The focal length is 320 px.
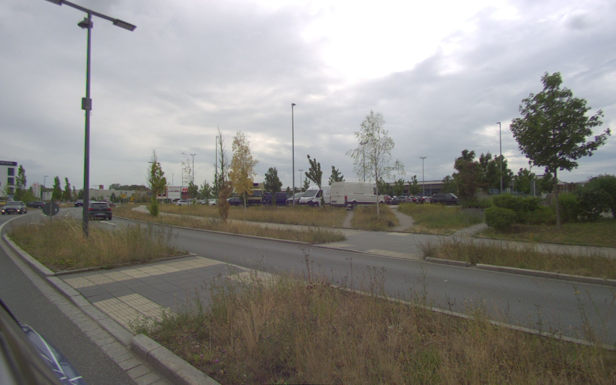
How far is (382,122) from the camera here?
19483 millimetres

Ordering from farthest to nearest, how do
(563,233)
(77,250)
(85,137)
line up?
(563,233), (85,137), (77,250)

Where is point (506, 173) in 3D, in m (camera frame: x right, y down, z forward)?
(26.32, -2.27, 41.43)

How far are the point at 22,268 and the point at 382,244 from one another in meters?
9.86

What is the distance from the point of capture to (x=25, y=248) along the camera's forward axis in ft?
29.3

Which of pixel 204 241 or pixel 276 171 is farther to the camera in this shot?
pixel 276 171

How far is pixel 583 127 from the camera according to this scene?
13574mm

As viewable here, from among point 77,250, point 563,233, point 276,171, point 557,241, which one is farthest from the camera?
point 276,171

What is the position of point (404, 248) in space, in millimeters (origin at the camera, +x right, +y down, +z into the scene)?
(3279, 1811, 10404)

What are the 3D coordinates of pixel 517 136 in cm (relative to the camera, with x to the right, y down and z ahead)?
(929, -229, 1387)

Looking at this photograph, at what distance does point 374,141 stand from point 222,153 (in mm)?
8932

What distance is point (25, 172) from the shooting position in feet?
173

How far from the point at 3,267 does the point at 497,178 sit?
135 feet

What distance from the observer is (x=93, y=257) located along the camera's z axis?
23.3 ft

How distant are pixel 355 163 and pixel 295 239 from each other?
9.53 metres

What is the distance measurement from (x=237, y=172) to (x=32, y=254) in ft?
62.5

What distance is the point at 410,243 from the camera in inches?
451

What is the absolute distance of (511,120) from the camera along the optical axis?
13814mm

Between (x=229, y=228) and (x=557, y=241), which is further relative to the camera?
(x=229, y=228)

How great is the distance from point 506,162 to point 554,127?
3333cm

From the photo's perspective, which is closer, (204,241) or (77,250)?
(77,250)

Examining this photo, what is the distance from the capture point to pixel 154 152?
25766 millimetres

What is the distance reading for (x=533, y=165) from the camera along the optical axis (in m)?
14.0
